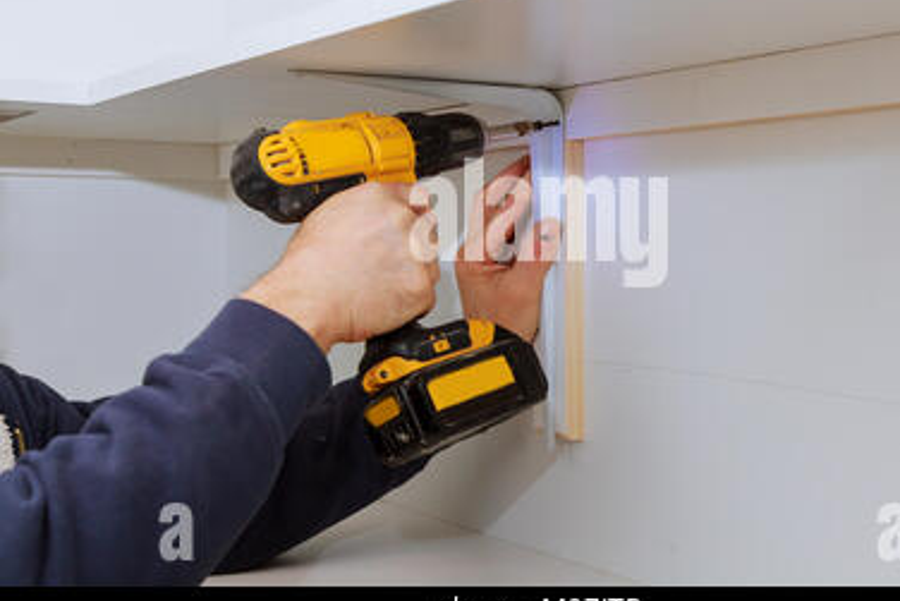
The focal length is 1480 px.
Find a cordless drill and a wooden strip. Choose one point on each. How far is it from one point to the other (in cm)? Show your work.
Cordless drill: at (410, 355), depth ≈ 93.7 cm
Wooden strip: at (575, 290), depth ≈ 101.6 cm
Offset in the image plane ≈ 11.4 cm
Depth offset = 101.6 - 93.7 = 7.9 cm
Total distance = sqrt(offset in the image plane^2 + depth offset^2) = sqrt(11.4^2 + 7.9^2) = 13.9 cm
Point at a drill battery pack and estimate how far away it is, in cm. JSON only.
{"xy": [446, 386], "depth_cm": 93.1}
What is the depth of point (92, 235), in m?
1.35
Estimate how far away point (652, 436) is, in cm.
97.2
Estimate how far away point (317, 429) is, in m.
1.06
